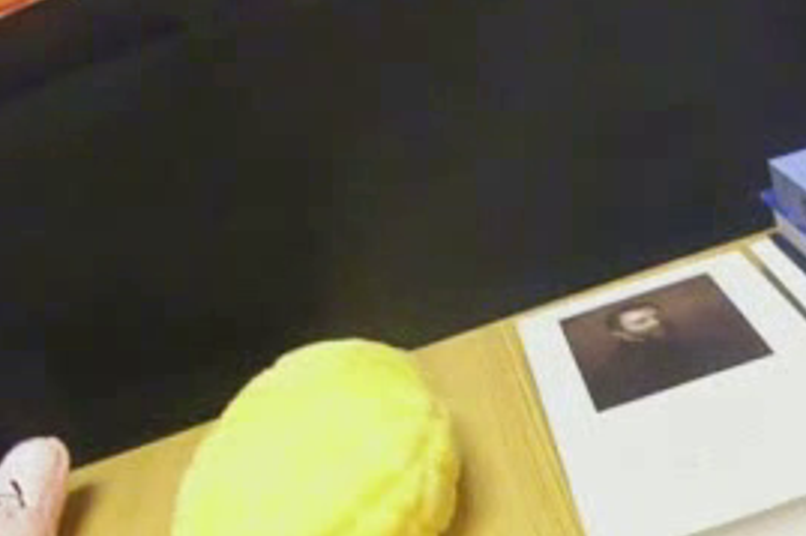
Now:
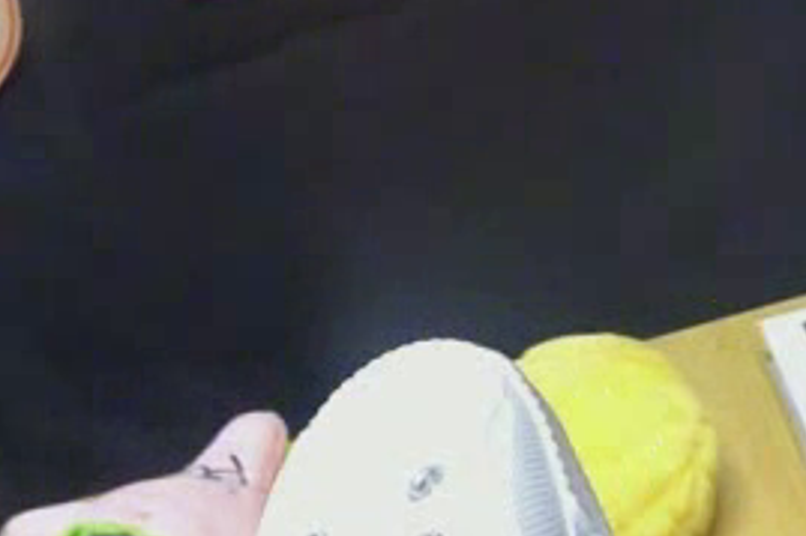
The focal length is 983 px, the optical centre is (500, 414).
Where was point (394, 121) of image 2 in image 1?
[161, 144]
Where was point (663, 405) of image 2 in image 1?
[390, 404]
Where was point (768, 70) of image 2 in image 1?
[526, 74]
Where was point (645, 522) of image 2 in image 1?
[371, 520]
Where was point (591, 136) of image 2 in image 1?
[353, 148]
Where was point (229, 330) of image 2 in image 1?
[21, 359]
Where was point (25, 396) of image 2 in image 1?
out of view
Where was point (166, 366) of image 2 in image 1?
out of view
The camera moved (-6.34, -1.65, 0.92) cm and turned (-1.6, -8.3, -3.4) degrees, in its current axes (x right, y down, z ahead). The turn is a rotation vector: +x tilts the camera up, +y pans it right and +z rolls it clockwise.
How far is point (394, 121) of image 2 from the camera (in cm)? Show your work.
Match in image 1: (161, 144)
Lens distortion: too large to triangulate
Depth ≈ 73.6 cm
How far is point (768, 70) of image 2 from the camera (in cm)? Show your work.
Match in image 1: (526, 74)
Lens distortion: too large to triangulate
Depth ≈ 69.8 cm
